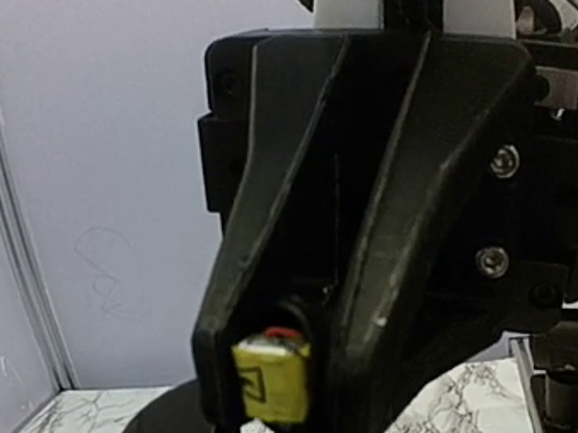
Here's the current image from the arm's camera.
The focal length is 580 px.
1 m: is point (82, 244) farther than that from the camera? no
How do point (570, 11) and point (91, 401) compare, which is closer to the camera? point (570, 11)
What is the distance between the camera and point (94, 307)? about 0.884 m
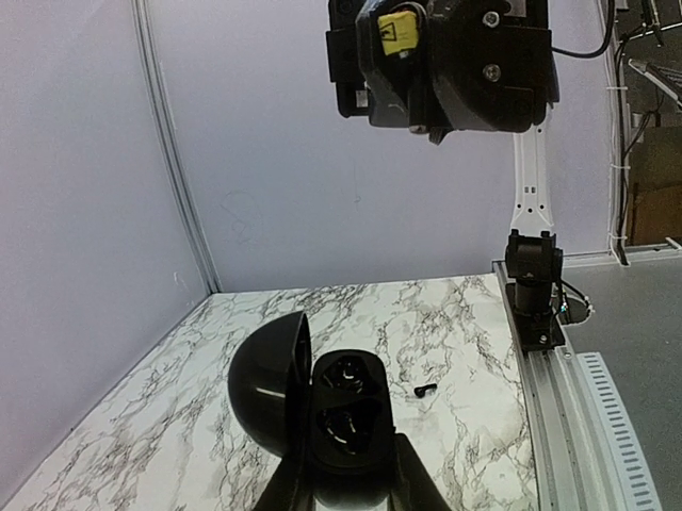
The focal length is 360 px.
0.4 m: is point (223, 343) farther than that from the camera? yes
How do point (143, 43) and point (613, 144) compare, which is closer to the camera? point (613, 144)
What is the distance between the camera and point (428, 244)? about 0.766 m
